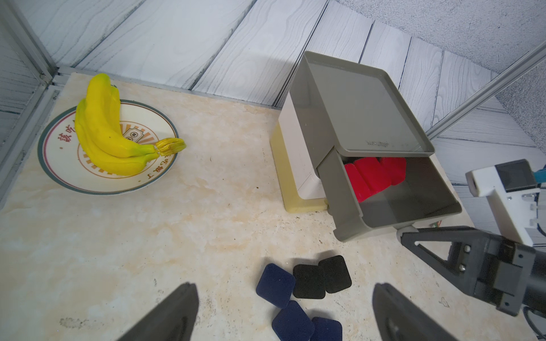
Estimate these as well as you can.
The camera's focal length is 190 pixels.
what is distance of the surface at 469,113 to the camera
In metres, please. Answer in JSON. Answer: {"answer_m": 0.688}
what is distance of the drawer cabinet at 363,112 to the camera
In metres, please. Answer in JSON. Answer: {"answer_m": 0.306}
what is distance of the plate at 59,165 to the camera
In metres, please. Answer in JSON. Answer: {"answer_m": 0.305}
